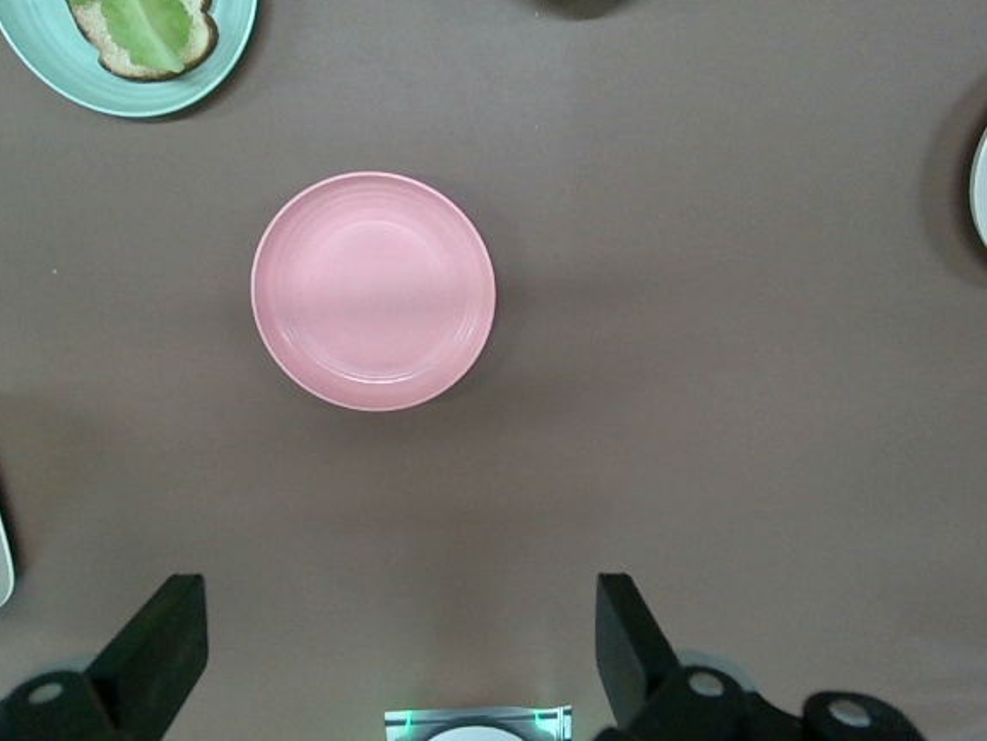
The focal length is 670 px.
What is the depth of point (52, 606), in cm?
64.4
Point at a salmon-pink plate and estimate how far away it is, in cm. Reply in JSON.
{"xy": [373, 293], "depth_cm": 55.7}
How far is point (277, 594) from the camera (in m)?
0.640
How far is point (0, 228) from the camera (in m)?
0.545
